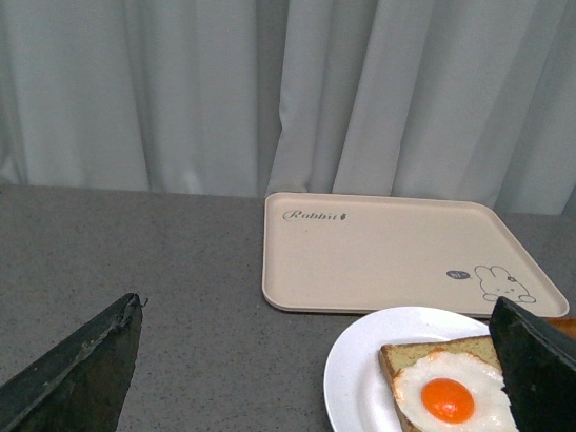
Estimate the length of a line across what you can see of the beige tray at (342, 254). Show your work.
Physical size ≈ 38.3 cm
Opposite edges: (264, 251), (533, 260)
Size in pixels = √((533 − 264)² + (260 − 251)²) = 269 px
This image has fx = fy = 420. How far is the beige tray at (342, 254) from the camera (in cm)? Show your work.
Distance = focal length × physical size / size in pixels = 420 × 38.3 / 269 = 59.8 cm
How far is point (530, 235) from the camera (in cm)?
67.2
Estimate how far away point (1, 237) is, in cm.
57.6
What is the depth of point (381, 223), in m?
0.663
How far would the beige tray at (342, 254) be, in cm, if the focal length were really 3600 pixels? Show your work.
Distance = focal length × physical size / size in pixels = 3600 × 38.3 / 269 = 512.6 cm
